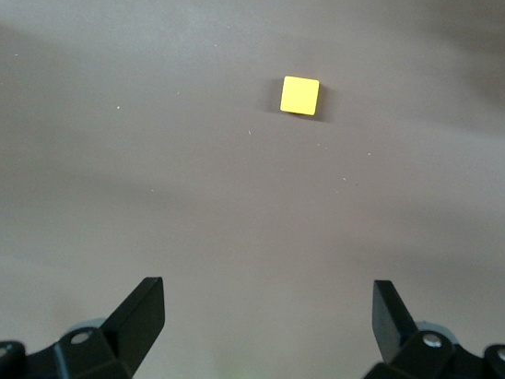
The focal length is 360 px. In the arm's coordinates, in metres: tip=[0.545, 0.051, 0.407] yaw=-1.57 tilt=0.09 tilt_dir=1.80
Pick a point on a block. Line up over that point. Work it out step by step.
Block: at (299, 95)
Spot straight below the gripper: (309, 161)
Error right in the picture ≈ -0.012 m
Error up in the picture ≈ 0.101 m
Picture right, in the arm's axes = (cos(yaw), sin(yaw)) = (cos(-1.57), sin(-1.57)) = (0.001, -1.000)
Picture up, in the arm's axes = (-sin(yaw), cos(yaw)) = (1.000, 0.001)
Move = error right · picture right + error up · picture up = -0.012 · (0.001, -1.000) + 0.101 · (1.000, 0.001) = (0.101, 0.012) m
Goal = tip + move = (0.545, 0.051) + (0.101, 0.012) = (0.646, 0.063) m
Distance to move = √(0.101² + 0.012²) = 0.102 m
Lined up before moving (within 0.02 m)? 0.102 ≥ 0.02, so no
